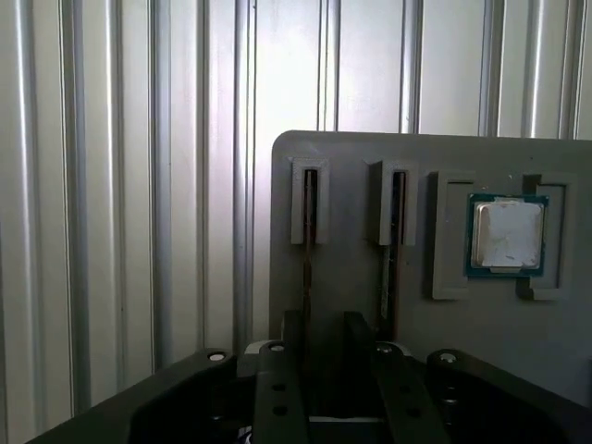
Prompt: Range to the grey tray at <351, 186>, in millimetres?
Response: 164

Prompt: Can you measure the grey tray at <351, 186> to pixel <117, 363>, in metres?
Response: 0.142

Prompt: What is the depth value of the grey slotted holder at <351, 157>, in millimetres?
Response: 163

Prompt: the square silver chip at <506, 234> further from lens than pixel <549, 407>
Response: yes

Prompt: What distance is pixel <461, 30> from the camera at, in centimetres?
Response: 16.9

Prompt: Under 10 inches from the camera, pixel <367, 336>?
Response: yes

